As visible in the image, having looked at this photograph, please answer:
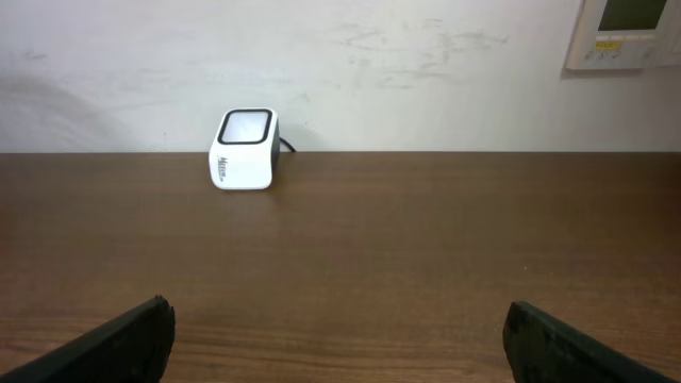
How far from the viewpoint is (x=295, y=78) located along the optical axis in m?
0.573

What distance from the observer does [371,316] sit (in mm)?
304

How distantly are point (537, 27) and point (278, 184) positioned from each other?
1.502 feet

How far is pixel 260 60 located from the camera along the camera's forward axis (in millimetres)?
561

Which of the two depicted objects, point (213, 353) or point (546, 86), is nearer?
point (213, 353)

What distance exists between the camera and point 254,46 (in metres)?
0.552

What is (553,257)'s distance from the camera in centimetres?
36.5

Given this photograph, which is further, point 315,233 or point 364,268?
point 315,233

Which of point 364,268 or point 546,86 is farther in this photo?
point 546,86

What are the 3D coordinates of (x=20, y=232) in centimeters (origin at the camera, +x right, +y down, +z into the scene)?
(-39.7, 5.3, 42.9)

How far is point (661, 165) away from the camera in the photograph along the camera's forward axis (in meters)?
0.555

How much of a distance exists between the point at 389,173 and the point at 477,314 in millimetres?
283

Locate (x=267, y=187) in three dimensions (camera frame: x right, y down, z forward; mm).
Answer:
(-104, -4, 515)

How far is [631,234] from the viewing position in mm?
397

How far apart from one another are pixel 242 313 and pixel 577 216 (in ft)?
1.360

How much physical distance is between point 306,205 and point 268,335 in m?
0.208

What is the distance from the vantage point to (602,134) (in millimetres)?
591

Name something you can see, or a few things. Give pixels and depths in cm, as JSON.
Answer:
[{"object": "scanner", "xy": [245, 149], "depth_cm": 48.7}, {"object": "wall panel", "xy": [628, 31], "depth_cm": 50.0}]
